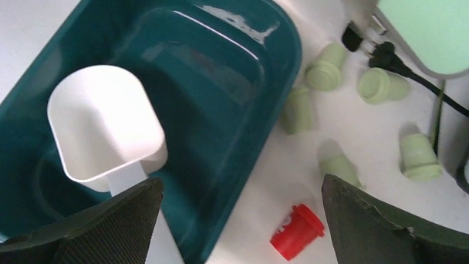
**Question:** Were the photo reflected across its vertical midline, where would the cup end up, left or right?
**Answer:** Left.

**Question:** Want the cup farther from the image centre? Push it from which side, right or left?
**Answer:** Left.

